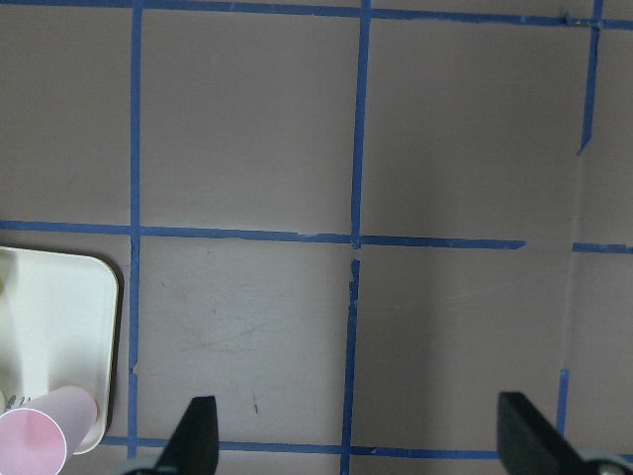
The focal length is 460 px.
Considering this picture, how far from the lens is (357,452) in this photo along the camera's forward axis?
0.520 meters

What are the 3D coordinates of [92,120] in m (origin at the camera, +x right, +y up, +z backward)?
(-0.242, 0.127, -0.490)

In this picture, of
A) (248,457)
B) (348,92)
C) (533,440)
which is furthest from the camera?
(248,457)

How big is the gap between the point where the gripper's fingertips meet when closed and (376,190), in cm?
35.7

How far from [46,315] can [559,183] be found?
1.897 feet

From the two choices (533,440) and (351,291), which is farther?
(351,291)

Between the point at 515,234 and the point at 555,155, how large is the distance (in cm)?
9.3

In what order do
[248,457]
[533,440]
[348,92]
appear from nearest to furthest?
[533,440] < [348,92] < [248,457]

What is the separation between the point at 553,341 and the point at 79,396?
522mm

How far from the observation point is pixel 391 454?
1.707 feet

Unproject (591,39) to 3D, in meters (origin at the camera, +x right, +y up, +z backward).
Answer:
(0.289, 0.212, -0.483)

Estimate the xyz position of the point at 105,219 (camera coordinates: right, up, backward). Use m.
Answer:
(-0.232, 0.022, -0.499)

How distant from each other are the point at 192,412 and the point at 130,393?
17.20 inches

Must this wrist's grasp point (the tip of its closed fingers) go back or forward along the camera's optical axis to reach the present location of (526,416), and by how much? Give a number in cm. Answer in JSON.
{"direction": "back", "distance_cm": 3.3}

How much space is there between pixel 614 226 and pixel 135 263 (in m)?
0.526

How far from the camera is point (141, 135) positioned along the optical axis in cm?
49.2

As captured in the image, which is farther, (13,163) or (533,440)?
(13,163)

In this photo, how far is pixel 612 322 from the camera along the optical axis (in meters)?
0.508

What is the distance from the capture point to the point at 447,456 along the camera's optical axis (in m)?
0.521

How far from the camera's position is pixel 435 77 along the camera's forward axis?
487 mm

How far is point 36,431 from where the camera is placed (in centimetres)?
47.7

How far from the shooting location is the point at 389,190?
1.628 ft

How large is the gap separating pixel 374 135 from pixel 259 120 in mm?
124

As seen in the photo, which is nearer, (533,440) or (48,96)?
(533,440)

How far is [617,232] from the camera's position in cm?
50.0

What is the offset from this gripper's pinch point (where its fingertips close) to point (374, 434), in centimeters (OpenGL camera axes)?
(5.0, -16.4, -35.8)

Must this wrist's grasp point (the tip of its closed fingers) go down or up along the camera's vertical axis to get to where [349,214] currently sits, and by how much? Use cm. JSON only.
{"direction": "up", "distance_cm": 8.5}
